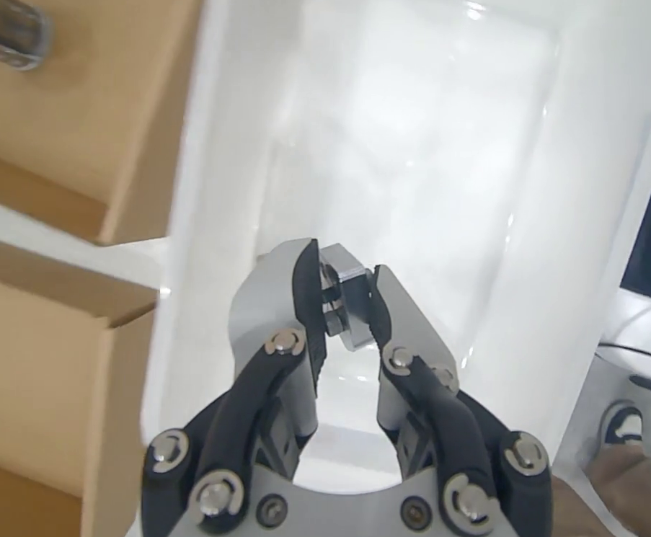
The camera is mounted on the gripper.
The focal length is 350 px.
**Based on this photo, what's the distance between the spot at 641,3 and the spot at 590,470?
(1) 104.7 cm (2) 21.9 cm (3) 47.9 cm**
1

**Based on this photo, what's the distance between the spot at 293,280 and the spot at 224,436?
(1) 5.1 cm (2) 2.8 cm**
1

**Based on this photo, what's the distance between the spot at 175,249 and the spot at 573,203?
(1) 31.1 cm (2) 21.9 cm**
2

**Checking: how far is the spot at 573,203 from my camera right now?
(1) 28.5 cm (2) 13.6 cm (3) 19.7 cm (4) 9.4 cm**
3

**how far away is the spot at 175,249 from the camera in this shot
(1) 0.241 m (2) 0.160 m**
2

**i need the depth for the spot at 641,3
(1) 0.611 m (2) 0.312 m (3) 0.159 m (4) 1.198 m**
3

